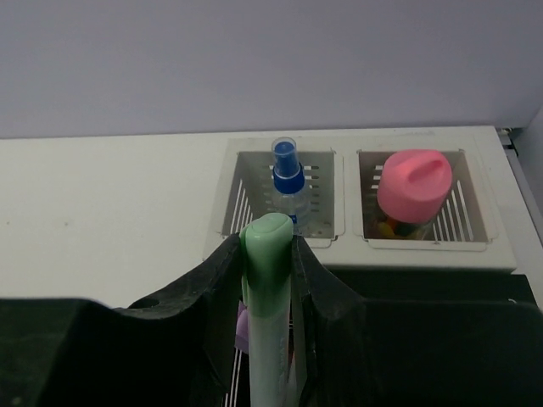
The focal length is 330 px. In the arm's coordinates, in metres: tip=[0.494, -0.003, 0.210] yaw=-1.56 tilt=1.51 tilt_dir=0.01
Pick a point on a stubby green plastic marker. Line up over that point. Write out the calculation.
Stubby green plastic marker: pixel (266, 237)
Going straight down, the gripper lands at: (265, 243)
Gap right in the picture ≈ 0.003 m
Gap up in the picture ≈ -0.004 m
Picture right, in the arm's axes = (cos(yaw), sin(yaw)) = (cos(-1.56), sin(-1.56)) = (0.011, -1.000)
Picture up, in the arm's axes = (-sin(yaw), cos(yaw)) = (1.000, 0.011)
Move = gap right × picture right + gap up × picture up = 0.003 × (0.011, -1.000) + (-0.004) × (1.000, 0.011) = (-0.004, -0.003) m
Goal = tip + move = (0.494, -0.003) + (-0.004, -0.003) = (0.490, -0.006) m
Length of the move = √((-0.004)² + (-0.003)²) = 0.005 m
Lined up before moving (within 0.02 m)? 0.005 < 0.02, so yes
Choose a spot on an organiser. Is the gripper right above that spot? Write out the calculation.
Organiser: pixel (467, 237)
Going straight down, the gripper lands at: (265, 243)
Gap right in the picture ≈ 0.118 m
Gap up in the picture ≈ 0.033 m
Picture right, in the arm's axes = (cos(yaw), sin(yaw)) = (cos(-1.56), sin(-1.56)) = (0.011, -1.000)
Picture up, in the arm's axes = (-sin(yaw), cos(yaw)) = (1.000, 0.011)
Move = gap right × picture right + gap up × picture up = 0.118 × (0.011, -1.000) + 0.033 × (1.000, 0.011) = (0.034, -0.118) m
Goal = tip + move = (0.494, -0.003) + (0.034, -0.118) = (0.528, -0.121) m
Length of the move = √(0.034² + (-0.118)²) = 0.123 m
Lined up (within 0.02 m)? 0.123 ≥ 0.02, so no
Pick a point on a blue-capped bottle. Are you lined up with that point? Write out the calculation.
Blue-capped bottle: pixel (291, 201)
Going straight down, the gripper lands at: (265, 243)
Gap right in the picture ≈ 0.007 m
Gap up in the picture ≈ 0.077 m
Picture right, in the arm's axes = (cos(yaw), sin(yaw)) = (cos(-1.56), sin(-1.56)) = (0.011, -1.000)
Picture up, in the arm's axes = (-sin(yaw), cos(yaw)) = (1.000, 0.011)
Move = gap right × picture right + gap up × picture up = 0.007 × (0.011, -1.000) + 0.077 × (1.000, 0.011) = (0.077, -0.006) m
Goal = tip + move = (0.494, -0.003) + (0.077, -0.006) = (0.571, -0.009) m
Length of the move = √(0.077² + (-0.006)²) = 0.077 m
Lined up (within 0.02 m)? 0.077 ≥ 0.02, so no
